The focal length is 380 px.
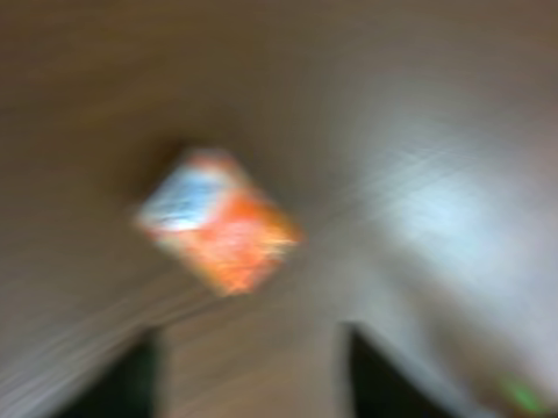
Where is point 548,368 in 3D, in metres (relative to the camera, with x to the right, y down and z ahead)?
(0.258, 0.154, 0.377)

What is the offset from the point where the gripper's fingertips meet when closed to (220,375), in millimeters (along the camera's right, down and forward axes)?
(-35, 85, 172)

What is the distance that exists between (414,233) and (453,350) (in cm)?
12.2

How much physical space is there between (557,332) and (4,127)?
0.470 metres

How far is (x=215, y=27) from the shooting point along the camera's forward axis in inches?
8.21

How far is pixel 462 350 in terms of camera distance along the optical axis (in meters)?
0.334

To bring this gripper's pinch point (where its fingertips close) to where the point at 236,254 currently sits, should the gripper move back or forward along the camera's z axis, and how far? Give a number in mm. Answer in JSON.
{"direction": "forward", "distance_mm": 118}

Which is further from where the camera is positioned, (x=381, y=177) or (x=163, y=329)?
(x=381, y=177)

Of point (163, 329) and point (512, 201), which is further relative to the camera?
point (512, 201)

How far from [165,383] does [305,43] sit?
0.790 feet

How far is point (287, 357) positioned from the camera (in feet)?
0.919

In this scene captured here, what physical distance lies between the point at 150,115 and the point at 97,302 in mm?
119

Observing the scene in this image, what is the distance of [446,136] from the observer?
0.273m

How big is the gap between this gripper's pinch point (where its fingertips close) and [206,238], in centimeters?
11.6

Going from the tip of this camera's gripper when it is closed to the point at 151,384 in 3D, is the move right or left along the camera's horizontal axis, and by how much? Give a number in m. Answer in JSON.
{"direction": "left", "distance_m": 0.024}

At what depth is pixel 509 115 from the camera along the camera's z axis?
28.6 cm

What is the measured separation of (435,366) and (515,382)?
0.102 metres

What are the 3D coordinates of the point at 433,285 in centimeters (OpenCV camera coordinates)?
(12.1, 6.0, 30.5)

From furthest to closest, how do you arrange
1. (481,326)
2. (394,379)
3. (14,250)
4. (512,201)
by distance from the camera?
(481,326) > (512,201) > (14,250) > (394,379)

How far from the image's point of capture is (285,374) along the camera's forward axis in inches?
11.17

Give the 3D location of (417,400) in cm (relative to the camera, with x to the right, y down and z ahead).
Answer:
(2.2, 3.0, 6.1)

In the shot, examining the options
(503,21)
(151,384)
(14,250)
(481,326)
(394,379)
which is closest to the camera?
(394,379)

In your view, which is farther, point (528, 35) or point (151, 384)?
point (528, 35)

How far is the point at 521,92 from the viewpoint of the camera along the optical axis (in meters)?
0.284

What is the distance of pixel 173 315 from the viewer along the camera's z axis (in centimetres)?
24.4

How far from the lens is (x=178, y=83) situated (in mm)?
210

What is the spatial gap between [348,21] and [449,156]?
0.394 ft
